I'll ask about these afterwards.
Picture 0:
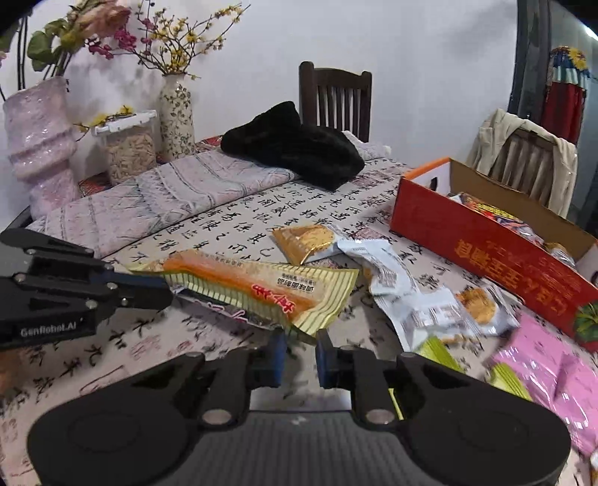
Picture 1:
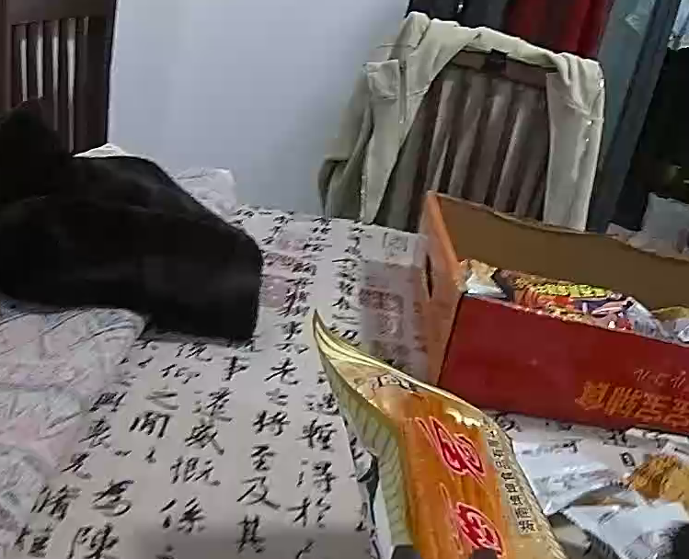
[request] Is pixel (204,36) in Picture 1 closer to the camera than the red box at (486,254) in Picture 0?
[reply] nope
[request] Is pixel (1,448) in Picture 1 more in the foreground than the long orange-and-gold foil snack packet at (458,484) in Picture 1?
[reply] nope
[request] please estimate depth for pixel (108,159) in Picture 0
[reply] 37.4 cm
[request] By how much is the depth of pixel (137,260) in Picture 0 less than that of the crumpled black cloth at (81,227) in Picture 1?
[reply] 16.1 cm
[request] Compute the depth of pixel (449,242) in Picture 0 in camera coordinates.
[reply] 27.7 cm
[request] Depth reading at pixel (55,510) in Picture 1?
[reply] 26.3 cm
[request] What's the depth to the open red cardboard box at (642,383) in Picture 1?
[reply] 38.9 cm
